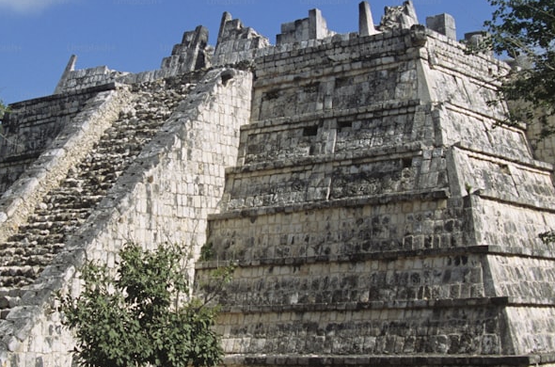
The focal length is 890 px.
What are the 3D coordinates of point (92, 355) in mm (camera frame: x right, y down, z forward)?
(-2423, 2249, 11614)

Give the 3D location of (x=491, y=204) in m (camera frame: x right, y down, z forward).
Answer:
(3.62, 0.35, 15.26)

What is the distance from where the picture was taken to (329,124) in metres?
17.8

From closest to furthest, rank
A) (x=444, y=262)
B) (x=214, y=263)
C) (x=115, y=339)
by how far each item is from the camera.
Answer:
1. (x=115, y=339)
2. (x=444, y=262)
3. (x=214, y=263)

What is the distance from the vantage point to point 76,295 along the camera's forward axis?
14914 mm

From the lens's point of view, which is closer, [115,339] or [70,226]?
[115,339]

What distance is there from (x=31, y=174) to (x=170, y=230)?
13.0ft

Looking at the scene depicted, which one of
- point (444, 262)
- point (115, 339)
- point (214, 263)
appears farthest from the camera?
point (214, 263)

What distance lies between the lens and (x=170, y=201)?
674 inches

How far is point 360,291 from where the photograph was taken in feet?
49.2

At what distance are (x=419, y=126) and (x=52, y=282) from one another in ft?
23.5

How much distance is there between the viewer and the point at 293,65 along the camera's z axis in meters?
19.4

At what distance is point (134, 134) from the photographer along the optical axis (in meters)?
19.9

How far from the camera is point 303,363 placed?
14.7 metres

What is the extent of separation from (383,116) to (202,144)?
12.2 ft

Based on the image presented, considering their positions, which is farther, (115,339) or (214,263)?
(214,263)

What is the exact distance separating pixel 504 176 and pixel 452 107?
5.26ft

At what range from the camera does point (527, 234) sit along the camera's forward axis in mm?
15762

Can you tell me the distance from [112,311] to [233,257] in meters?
5.31

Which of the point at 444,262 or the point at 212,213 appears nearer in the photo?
the point at 444,262

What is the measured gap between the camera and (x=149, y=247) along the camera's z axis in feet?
53.9

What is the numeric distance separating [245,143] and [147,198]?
3137 mm

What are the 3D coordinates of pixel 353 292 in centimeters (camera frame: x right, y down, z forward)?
(127, 182, 1505)
